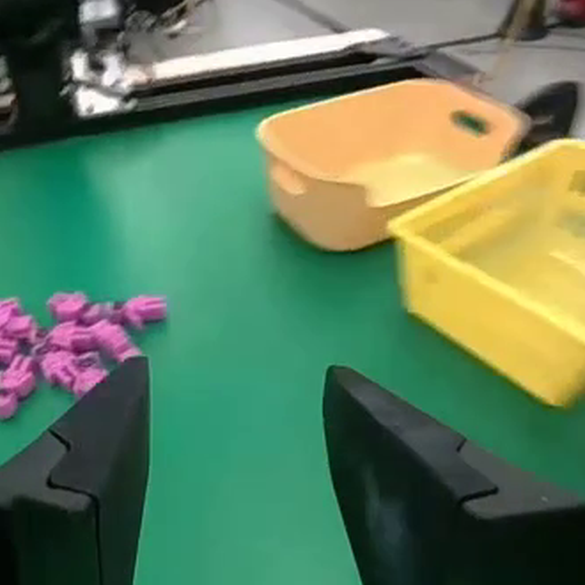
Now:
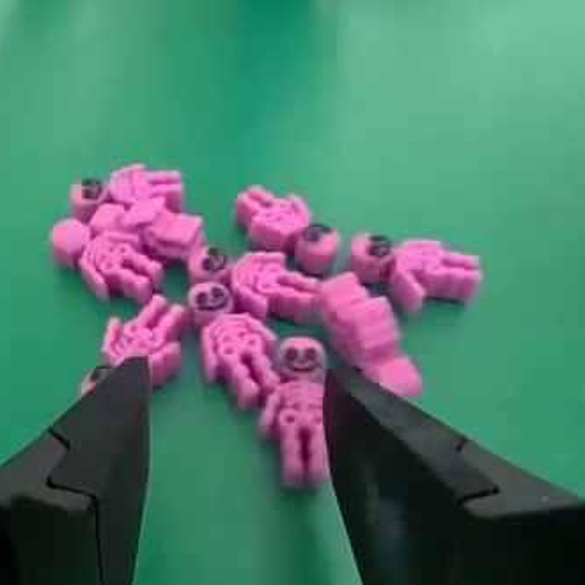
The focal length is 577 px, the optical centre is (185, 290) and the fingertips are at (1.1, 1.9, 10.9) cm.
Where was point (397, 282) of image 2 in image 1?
[128, 318]
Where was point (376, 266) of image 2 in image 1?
[118, 314]
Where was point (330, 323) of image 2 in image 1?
[101, 344]
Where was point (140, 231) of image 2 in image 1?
[2, 329]
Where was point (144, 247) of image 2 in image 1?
[6, 336]
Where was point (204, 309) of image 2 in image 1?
[42, 353]
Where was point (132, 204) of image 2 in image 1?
out of view
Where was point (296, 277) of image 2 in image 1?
[81, 329]
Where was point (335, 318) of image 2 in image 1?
[103, 341]
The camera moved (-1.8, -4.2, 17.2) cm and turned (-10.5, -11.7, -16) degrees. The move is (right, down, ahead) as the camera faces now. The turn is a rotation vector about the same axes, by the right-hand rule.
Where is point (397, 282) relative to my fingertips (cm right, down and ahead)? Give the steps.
Same point in image 1: (128, 318)
Lens distortion: small
Corrected for the turn = (128, 318) rotated by (10.5, 11.7, 16) degrees = (254, 212)
Parallax in x = 254 - 397 = -143 px
Pixels from centre = 254 - 185 = 69 px
Depth = (focal length * move right - pixels from centre * move ahead) / parallax = (577 * (-1.8) - 69 * 17.2) / (-143) = (-1038.6 - 1186.8) / (-143) = -2225.4 / (-143) = 15.6 cm
Right of the camera = (x - centre x) * depth / focal length = (397 - 185) * 15.6 / 577 = 5.7 cm
Down from the camera = (y - centre y) * depth / focal length = (282 - 290) * 15.6 / 577 = -0.2 cm
Offset = (right, down, depth) - fingertips = (5.7, -0.2, 15.6) - (1.1, 1.9, 10.9) = (4.6, -2.1, 4.7) cm
Between the fingers? no
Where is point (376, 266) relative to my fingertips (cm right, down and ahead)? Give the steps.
Same point in image 1: (118, 314)
Lens distortion: small
Corrected for the turn = (118, 314) rotated by (10.5, 11.7, 16) degrees = (246, 206)
Parallax in x = 246 - 376 = -130 px
Pixels from centre = 246 - 185 = 61 px
Depth = (focal length * move right - pixels from centre * move ahead) / parallax = (577 * (-1.8) - 61 * 17.2) / (-130) = (-1038.6 - 1049.2) / (-130) = -2087.8 / (-130) = 16.1 cm
Right of the camera = (x - centre x) * depth / focal length = (376 - 185) * 16.1 / 577 = 5.3 cm
Down from the camera = (y - centre y) * depth / focal length = (266 - 290) * 16.1 / 577 = -0.7 cm
Offset = (right, down, depth) - fingertips = (5.3, -0.7, 16.1) - (1.1, 1.9, 10.9) = (4.2, -2.6, 5.2) cm
Between the fingers? no
